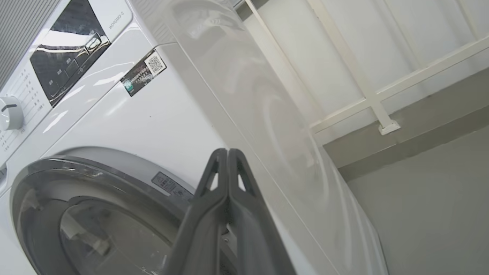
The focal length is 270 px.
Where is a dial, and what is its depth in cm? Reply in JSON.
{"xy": [8, 112], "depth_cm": 40.5}
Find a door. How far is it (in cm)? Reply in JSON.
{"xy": [92, 220], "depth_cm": 47.2}
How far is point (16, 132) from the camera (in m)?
0.43
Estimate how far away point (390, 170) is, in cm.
92.0
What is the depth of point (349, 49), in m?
0.96
